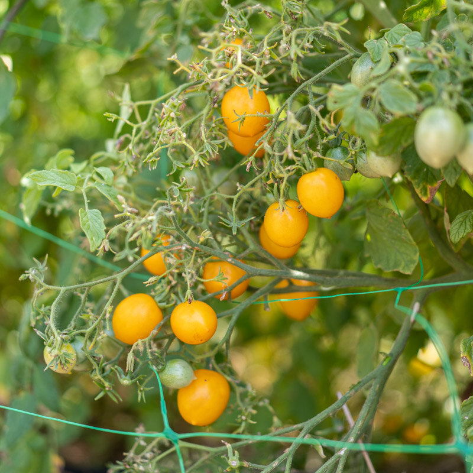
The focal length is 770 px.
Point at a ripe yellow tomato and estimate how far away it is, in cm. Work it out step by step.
Pixel: (204, 398)
Edges: (187, 421), (220, 374)
Apparent span = √((220 - 187)² + (421 - 374)²) = 57 px
Real span ≈ 3.8 cm
Distance = focal length × real span / apparent span = 770 × 3.8 / 57 = 51.3 cm
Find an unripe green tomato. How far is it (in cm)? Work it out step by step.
Pixel: (439, 136)
Edges: (434, 167), (443, 107)
Apparent span = √((443 - 434)² + (167 - 107)²) = 61 px
Real span ≈ 3.0 cm
Distance = focal length × real span / apparent span = 770 × 3.0 / 61 = 37.9 cm
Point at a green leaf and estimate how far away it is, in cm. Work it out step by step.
Pixel: (389, 240)
Edges: (369, 204), (407, 274)
Apparent span = √((407 - 369)² + (274 - 204)²) = 80 px
Real span ≈ 5.4 cm
Distance = focal length × real span / apparent span = 770 × 5.4 / 80 = 52.0 cm
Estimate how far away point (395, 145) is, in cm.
42.5
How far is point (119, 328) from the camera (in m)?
0.485
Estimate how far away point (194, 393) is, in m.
0.496
